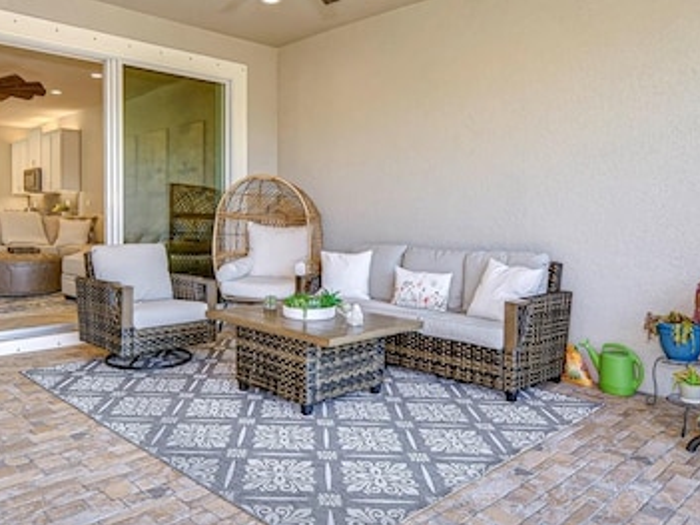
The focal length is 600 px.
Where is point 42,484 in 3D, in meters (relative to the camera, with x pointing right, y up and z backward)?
(-1.28, -0.91, -2.47)

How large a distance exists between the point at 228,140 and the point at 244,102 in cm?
44

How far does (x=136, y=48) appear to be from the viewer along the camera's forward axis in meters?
5.22

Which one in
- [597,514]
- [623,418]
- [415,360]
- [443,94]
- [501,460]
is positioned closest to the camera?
[597,514]

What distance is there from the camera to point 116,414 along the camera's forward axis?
3306 mm

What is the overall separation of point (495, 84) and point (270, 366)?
2768 millimetres

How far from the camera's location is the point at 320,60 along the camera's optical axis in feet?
19.7

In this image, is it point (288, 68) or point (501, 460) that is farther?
point (288, 68)

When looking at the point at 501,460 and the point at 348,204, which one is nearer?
the point at 501,460

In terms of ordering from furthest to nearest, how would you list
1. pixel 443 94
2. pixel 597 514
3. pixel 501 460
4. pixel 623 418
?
pixel 443 94
pixel 623 418
pixel 501 460
pixel 597 514

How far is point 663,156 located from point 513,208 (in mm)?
1070

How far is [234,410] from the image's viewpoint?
11.3 ft

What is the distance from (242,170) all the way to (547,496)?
4.49m

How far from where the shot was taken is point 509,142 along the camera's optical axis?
15.2 ft

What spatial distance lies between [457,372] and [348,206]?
2354 mm

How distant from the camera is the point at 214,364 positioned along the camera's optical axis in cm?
439

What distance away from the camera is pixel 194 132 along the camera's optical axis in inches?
233

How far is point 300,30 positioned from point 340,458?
14.5 ft

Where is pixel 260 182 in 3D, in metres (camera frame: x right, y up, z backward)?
(-0.97, 0.86, -6.32)

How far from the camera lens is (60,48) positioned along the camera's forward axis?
4.76 m

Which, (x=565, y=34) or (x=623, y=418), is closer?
(x=623, y=418)

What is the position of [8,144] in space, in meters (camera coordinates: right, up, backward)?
(-6.70, 2.30, -11.14)

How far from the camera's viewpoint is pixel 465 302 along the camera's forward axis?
178 inches
